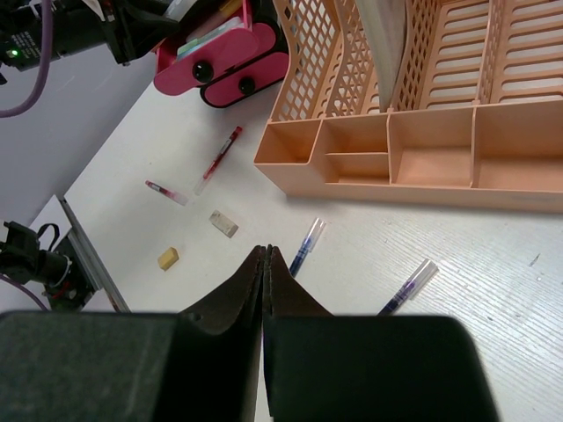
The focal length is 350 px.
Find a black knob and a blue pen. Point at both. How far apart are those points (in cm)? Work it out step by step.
Black knob: at (202, 70), depth ~ 48.5 cm
Blue pen: at (310, 241), depth ~ 44.4 cm
Difference in the image plane ~ 28.1 cm
Depth difference = 48.5 - 44.4 = 4.1 cm
Distance = sqrt(difference in the image plane**2 + depth difference**2) = sqrt(28.1**2 + 4.1**2) = 28.4 cm
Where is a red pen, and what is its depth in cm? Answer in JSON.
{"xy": [235, 134], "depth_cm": 61.6}
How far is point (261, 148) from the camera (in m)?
0.446
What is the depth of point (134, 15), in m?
0.406
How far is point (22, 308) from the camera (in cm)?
74.3
